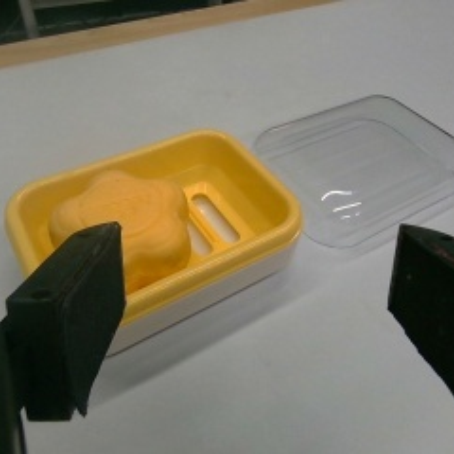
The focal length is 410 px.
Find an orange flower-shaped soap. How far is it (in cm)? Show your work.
Location: (142, 203)
Opposite edges: (83, 193), (188, 262)
Apparent size = √((188 − 83)² + (262 − 193)²) = 126 px
Physical size ≈ 5.7 cm
Distance = focal length × physical size / apparent size = 410 × 5.7 / 126 = 18.5 cm
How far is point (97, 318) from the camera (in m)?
0.081
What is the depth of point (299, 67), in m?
0.377
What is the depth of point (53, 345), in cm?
6.6
